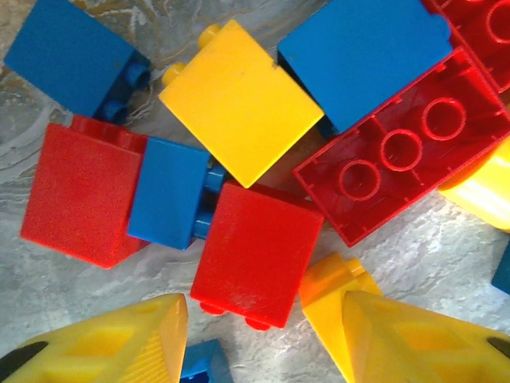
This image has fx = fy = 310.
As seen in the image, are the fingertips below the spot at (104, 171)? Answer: yes
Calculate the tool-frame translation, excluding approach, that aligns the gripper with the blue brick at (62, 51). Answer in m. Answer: 0.07 m to the left, 0.07 m up
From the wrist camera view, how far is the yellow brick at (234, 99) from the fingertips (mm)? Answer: 62 mm
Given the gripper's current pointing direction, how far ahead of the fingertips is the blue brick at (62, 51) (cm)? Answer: 5 cm
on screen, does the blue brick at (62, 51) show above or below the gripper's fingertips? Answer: above
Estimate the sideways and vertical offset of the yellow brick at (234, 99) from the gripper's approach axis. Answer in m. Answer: 0.01 m to the left, 0.06 m up
